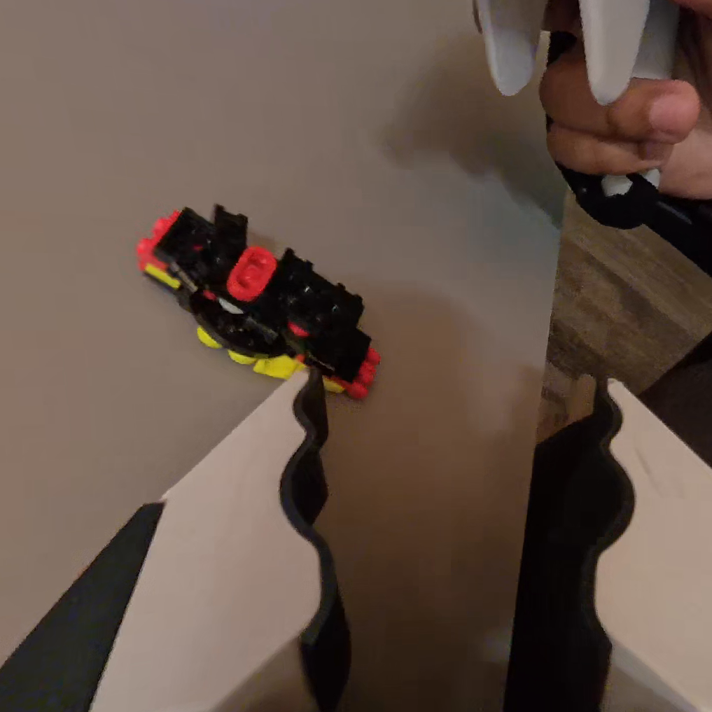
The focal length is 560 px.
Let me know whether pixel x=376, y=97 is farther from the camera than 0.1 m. yes
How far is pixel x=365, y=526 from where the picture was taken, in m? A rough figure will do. roughly 0.15 m
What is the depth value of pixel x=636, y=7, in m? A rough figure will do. roughly 0.14 m
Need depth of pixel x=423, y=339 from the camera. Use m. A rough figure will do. roughly 0.19 m
